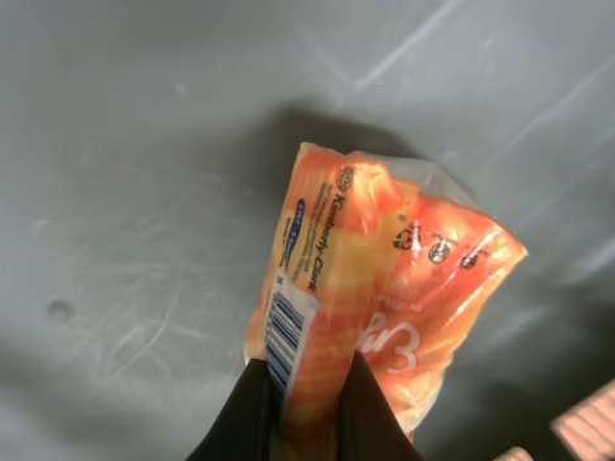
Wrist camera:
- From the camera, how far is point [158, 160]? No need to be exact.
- 12 centimeters
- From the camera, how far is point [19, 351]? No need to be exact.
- 14 centimeters
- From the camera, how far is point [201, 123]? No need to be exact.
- 12 centimeters
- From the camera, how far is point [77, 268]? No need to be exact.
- 13 centimeters
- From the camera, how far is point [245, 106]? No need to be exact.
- 11 centimeters
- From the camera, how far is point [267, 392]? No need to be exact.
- 7 centimeters
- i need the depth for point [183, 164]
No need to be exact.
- 12 centimeters
